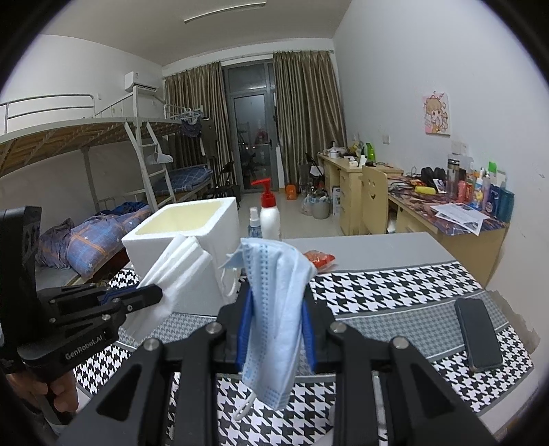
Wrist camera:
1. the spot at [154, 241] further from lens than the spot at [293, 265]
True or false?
True.
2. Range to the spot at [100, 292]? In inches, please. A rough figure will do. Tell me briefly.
5 inches or so.
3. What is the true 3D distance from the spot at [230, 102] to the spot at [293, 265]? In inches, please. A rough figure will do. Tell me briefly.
Looks like 165 inches.
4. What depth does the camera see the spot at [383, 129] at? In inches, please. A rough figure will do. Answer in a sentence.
The camera is 74 inches from the spot at [383, 129].
